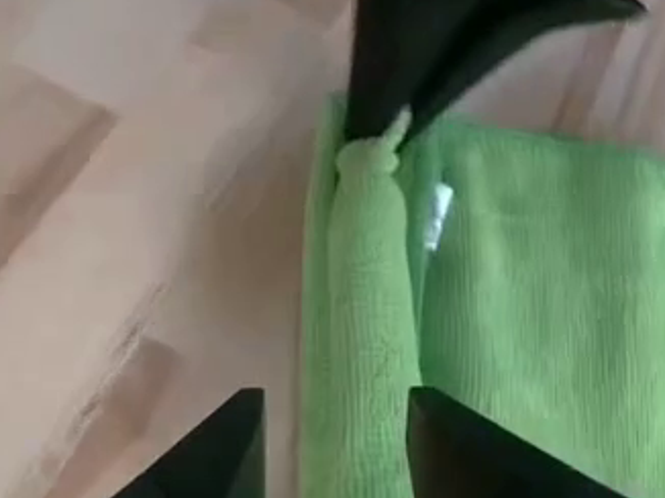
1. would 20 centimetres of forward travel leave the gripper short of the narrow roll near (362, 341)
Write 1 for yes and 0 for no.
0
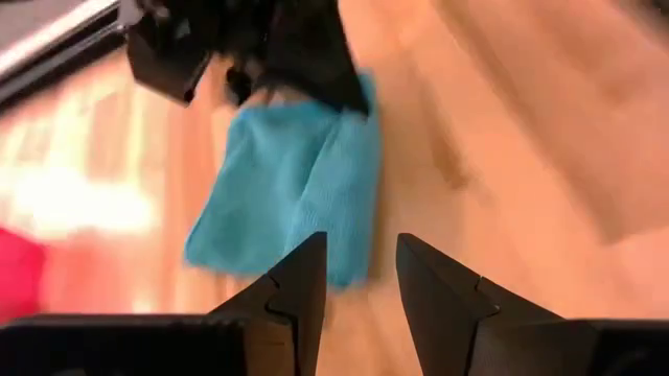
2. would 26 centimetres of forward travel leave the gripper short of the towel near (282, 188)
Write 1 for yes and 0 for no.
0
